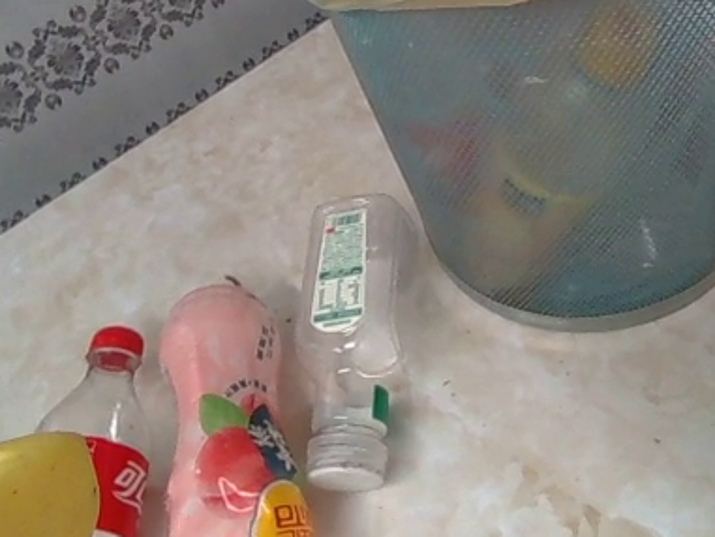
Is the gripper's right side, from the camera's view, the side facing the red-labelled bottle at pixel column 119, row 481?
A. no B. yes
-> A
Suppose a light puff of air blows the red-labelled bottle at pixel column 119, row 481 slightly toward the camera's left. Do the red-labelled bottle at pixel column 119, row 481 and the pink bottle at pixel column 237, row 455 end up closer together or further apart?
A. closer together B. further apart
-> B
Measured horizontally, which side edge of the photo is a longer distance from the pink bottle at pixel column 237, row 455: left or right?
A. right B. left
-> A
